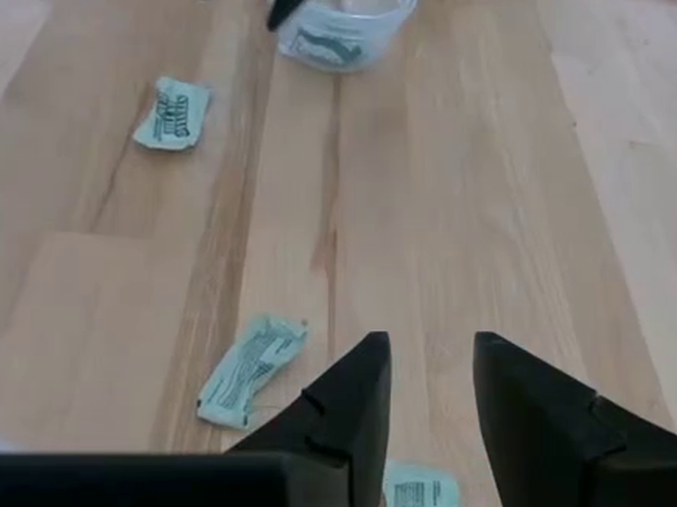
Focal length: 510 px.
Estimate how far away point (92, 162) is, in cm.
26.4
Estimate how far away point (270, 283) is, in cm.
25.3
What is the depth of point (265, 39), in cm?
35.5
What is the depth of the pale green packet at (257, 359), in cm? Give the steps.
Real size ≈ 5.5 cm
Endpoints: (214, 422), (285, 320)
Size in pixels = sqrt((285 - 214)^2 + (422 - 320)^2) = 124 px
Distance from the camera = focal length * real size / size in pixels = 510 * 5.5 / 124 = 22.6 cm
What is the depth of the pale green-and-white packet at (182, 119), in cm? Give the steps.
Real size ≈ 3.1 cm
Endpoints: (151, 110), (203, 125)
Size in pixels = sqrt((203 - 151)^2 + (125 - 110)^2) = 54 px
Distance from the camera = focal length * real size / size in pixels = 510 * 3.1 / 54 = 29.3 cm
